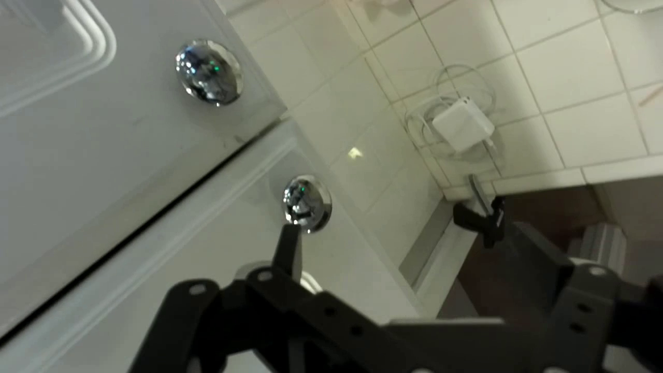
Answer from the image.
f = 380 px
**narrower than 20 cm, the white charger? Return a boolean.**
True

